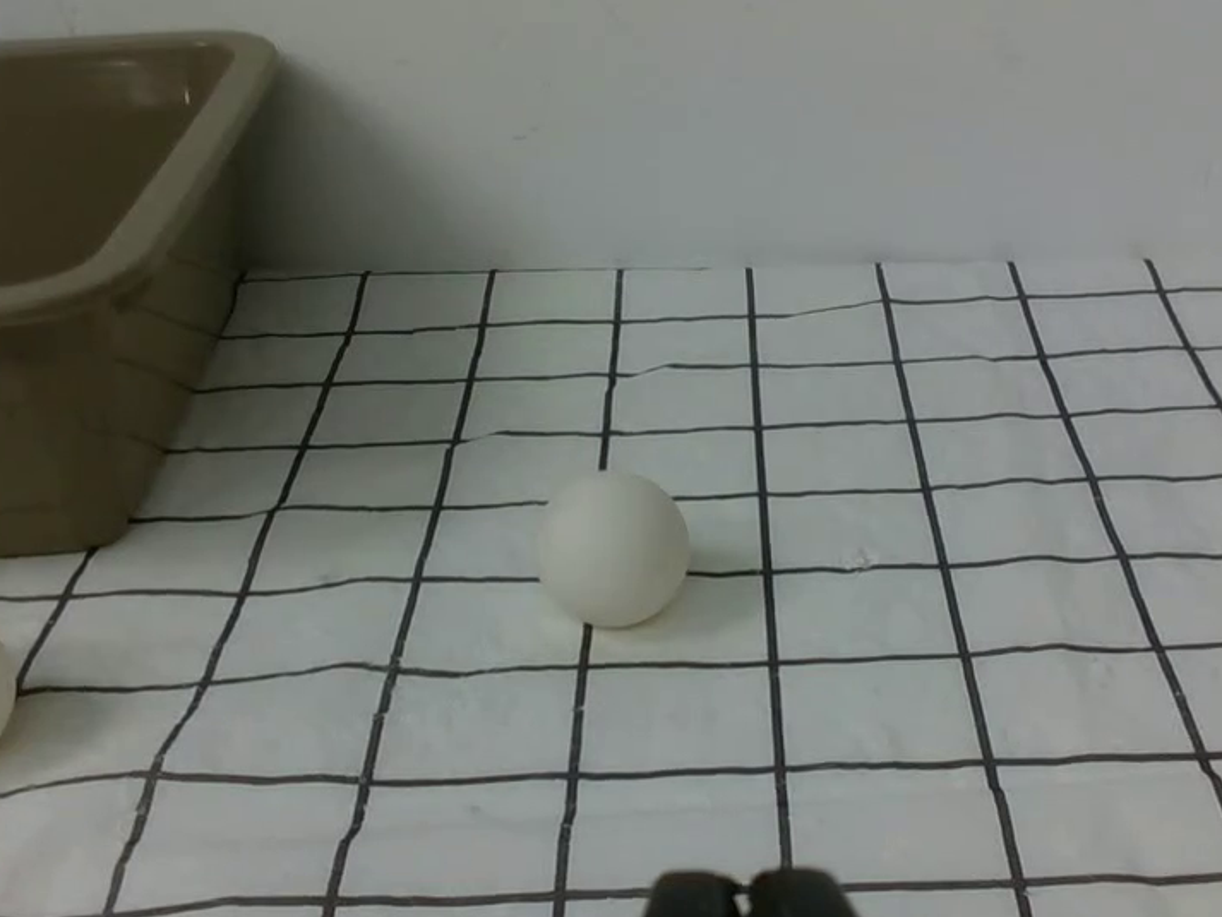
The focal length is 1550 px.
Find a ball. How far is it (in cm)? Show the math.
Location: (611, 528)
Edges: (612, 472), (612, 626)
Span in the image = 626 − 472 = 154 px
True span ≈ 3.9 cm
Distance = focal length × true span / span in the image = 1550 × 3.9 / 154 = 39.3 cm
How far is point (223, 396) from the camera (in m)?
0.522
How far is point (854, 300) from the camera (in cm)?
55.7
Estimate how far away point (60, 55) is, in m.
0.537
